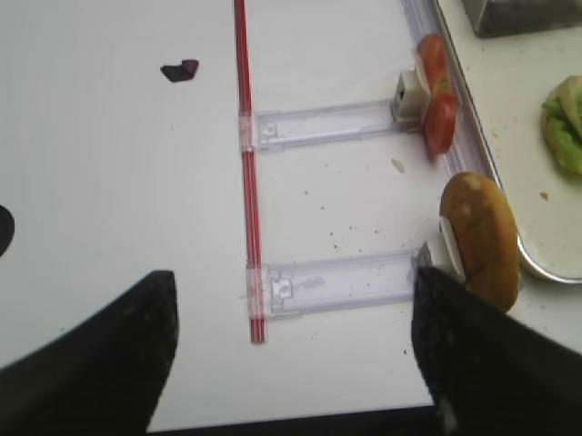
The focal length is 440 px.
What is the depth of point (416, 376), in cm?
29.4
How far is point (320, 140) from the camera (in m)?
0.380
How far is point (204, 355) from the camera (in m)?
0.310
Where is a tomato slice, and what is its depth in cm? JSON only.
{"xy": [439, 120], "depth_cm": 32.4}
